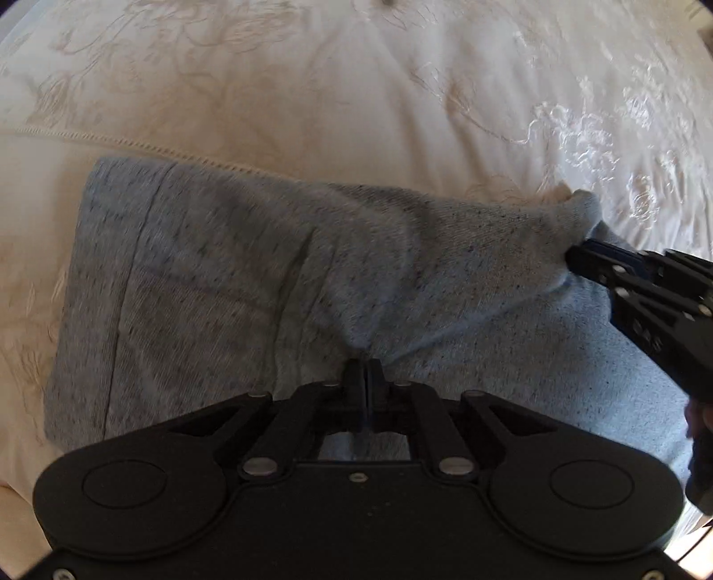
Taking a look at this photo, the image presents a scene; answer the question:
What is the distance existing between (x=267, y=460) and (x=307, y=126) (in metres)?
0.150

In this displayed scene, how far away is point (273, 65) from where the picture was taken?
0.489 feet

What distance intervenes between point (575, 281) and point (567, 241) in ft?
0.075

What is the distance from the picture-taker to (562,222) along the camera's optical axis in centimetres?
15.3

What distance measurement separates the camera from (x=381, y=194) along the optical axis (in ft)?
0.454

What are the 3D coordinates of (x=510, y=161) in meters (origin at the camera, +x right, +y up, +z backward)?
(0.092, 0.080, -0.175)

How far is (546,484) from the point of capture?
0.159 ft

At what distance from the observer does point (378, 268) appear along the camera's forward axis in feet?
0.429

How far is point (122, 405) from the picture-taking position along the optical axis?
0.348 ft

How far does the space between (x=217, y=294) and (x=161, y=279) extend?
0.025 meters

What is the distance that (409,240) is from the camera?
135mm

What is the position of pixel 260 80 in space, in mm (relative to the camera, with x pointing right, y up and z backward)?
(-55, 116, -147)

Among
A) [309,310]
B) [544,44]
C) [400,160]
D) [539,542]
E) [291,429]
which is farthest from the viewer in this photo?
[544,44]

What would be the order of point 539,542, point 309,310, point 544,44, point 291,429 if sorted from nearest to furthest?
1. point 539,542
2. point 291,429
3. point 309,310
4. point 544,44

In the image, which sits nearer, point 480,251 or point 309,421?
point 309,421

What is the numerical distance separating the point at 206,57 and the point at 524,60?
229mm

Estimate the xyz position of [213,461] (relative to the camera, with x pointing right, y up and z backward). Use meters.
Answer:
(-0.031, -0.035, -0.057)

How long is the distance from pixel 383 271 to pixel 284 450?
0.083 meters

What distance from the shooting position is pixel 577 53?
0.213 metres

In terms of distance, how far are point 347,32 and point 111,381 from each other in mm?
230

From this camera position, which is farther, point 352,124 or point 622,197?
point 622,197

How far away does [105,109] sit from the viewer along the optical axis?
12.7cm
